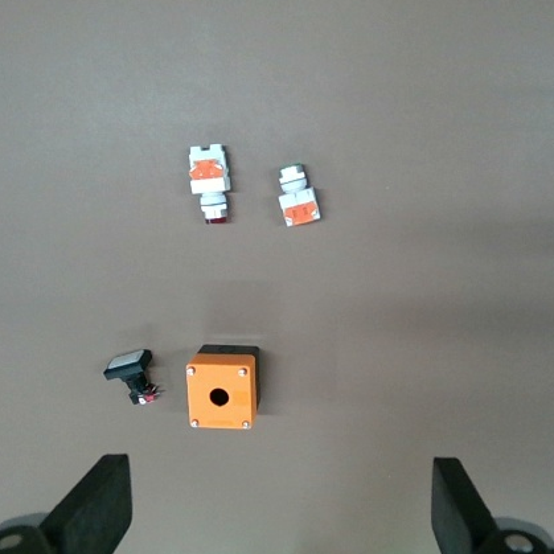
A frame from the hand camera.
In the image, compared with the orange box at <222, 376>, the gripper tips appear lower.
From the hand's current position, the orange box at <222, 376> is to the left.
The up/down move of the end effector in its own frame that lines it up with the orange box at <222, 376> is 65 mm down.
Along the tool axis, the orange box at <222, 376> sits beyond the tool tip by 396 mm.
